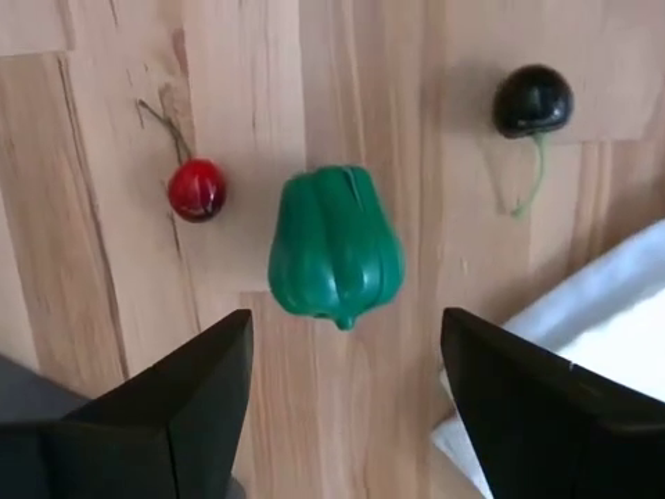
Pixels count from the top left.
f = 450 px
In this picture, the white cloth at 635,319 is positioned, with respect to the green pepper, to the right.
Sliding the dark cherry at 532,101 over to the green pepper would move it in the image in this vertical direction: down.
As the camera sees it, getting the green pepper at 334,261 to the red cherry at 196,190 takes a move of 5.0 centimeters left, 2.6 centimeters up and 2.4 centimeters forward.
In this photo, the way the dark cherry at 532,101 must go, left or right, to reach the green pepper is left.
